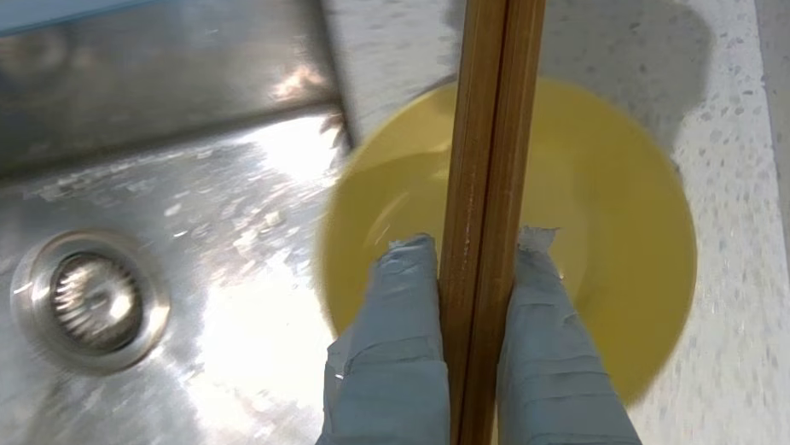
Question: Check whether the round drain strainer at column 89, row 291 measures more than 8 centimetres from side to side. True or false?
Answer: true

Question: Judging from the image, how far is the round drain strainer at column 89, row 291 from the yellow bowl at column 604, row 189?
Answer: 42 centimetres

